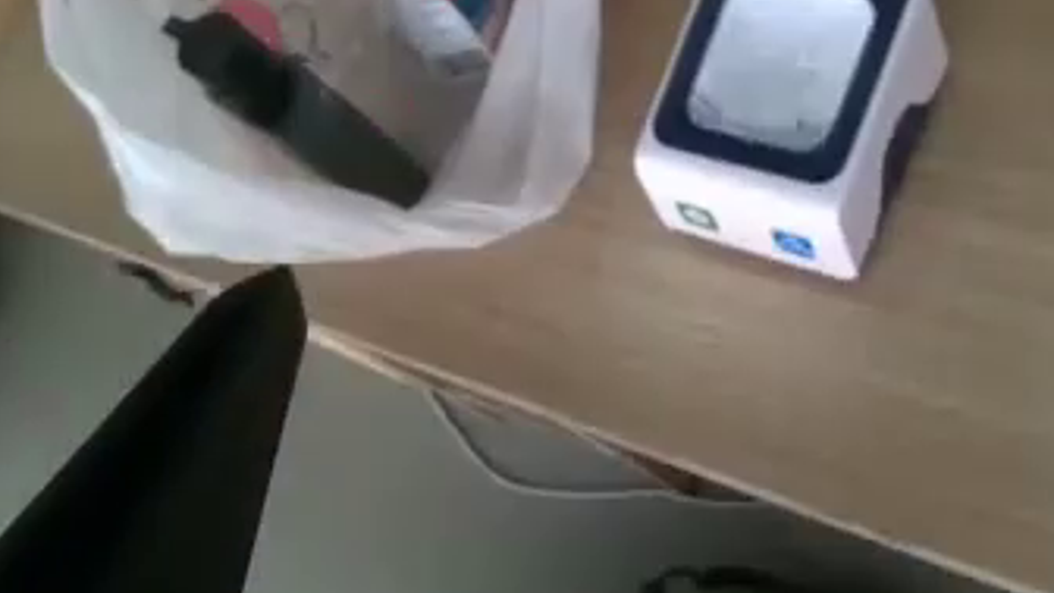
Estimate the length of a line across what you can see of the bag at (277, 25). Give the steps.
Physical size ≈ 22.4 cm
Endpoints: (42, 25), (597, 25)
Size in pixels = 597 - 42 = 555 px
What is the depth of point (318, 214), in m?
0.43
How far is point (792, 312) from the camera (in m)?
0.44
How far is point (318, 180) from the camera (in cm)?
45.1
